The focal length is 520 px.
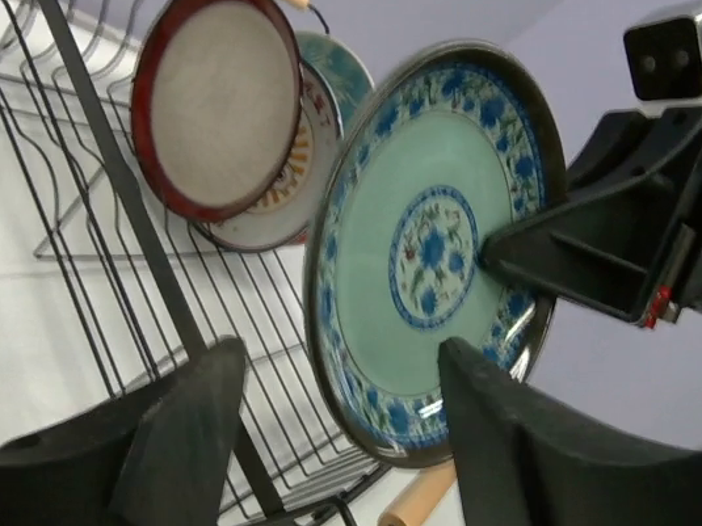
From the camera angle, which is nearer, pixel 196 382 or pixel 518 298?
pixel 196 382

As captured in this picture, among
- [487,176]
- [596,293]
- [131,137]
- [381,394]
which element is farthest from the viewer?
[131,137]

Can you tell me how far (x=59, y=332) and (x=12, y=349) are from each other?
0.112ft

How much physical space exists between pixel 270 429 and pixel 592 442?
17.19 inches

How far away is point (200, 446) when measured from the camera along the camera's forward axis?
10.3cm

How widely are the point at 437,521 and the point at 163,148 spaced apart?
1.680 feet

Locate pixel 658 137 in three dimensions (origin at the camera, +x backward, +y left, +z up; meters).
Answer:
(-0.226, -0.137, 0.056)

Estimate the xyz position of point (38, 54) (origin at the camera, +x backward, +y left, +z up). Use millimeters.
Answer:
(-489, 292, 195)

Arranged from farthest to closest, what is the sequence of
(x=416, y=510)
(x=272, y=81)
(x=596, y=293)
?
1. (x=272, y=81)
2. (x=416, y=510)
3. (x=596, y=293)

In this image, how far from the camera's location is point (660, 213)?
0.22 meters

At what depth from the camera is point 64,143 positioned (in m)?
0.43

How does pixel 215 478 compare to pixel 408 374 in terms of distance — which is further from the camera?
pixel 408 374

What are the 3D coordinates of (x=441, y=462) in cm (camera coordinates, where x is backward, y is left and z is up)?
(-18.6, -3.4, -7.4)

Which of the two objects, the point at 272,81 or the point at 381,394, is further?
the point at 272,81

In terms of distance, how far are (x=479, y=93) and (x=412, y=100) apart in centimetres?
3.4

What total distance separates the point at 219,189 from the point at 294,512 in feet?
0.93

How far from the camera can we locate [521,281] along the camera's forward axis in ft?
0.71

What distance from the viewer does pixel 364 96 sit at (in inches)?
19.15

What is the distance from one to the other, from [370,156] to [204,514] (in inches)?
4.29

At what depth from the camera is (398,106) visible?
0.16 meters

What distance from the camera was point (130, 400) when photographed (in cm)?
9.3

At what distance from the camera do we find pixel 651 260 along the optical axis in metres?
0.22

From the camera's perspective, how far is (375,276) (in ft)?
0.58
